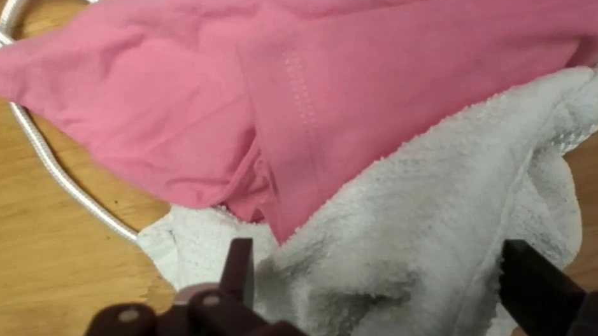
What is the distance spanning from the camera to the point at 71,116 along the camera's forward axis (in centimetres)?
23.4

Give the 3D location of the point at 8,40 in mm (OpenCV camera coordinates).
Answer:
(-150, -66, 241)

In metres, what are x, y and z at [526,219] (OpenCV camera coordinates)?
(0.077, 0.017, 0.158)

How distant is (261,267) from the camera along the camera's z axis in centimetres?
15.8

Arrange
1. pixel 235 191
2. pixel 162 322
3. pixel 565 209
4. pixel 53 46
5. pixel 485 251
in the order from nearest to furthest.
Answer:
pixel 162 322 < pixel 485 251 < pixel 565 209 < pixel 235 191 < pixel 53 46

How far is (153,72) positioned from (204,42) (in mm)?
28

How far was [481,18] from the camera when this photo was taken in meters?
0.15

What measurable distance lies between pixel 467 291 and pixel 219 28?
0.15 metres

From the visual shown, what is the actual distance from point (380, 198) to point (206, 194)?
0.09 meters

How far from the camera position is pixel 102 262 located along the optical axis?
0.818 feet

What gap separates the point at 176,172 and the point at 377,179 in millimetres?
103

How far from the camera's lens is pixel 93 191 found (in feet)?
0.82

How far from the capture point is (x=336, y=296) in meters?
0.14

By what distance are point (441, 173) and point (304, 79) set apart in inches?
2.10

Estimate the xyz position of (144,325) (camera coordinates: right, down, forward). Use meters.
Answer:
(-0.034, 0.035, 0.101)

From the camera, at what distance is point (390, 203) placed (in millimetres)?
143

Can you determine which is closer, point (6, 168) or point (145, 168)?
point (145, 168)

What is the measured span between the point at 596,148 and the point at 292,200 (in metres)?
0.14

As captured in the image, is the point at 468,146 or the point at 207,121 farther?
the point at 207,121

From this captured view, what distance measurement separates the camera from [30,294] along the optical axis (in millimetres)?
256

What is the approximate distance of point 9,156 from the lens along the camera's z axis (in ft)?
0.85

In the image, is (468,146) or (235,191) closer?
(468,146)

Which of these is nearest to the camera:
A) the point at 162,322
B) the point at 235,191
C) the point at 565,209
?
the point at 162,322
